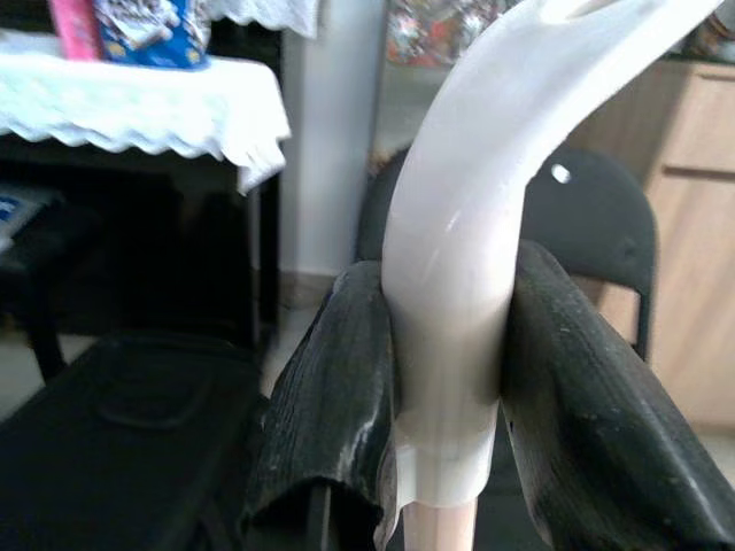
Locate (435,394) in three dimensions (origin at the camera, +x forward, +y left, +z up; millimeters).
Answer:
(81, -12, -22)

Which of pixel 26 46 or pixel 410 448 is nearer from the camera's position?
pixel 410 448

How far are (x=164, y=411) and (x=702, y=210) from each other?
105.6cm

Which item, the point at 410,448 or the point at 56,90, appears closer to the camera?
the point at 410,448

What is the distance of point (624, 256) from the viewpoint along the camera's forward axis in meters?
0.656

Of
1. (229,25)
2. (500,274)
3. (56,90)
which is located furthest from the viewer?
(229,25)

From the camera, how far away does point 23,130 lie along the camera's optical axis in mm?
711

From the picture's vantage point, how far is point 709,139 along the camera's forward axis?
0.821m

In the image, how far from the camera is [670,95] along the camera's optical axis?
825 mm

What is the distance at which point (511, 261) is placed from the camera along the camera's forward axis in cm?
7.0

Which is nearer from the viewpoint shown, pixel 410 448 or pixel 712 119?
pixel 410 448

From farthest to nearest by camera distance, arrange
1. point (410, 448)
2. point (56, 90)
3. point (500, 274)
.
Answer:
point (56, 90), point (410, 448), point (500, 274)

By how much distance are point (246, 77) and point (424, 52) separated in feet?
1.400

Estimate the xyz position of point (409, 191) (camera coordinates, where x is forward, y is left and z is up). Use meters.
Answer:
(0.070, -0.006, 0.011)

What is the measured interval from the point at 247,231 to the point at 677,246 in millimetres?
845

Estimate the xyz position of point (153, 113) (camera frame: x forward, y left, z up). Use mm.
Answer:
(703, 328, 233)

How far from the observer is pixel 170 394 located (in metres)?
0.847

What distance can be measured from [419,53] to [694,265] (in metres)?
0.714

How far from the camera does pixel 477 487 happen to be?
118 millimetres

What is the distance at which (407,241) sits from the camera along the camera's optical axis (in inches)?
2.79

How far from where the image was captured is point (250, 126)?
0.713 meters

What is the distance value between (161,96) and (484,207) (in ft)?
2.477

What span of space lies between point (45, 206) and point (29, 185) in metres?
0.054
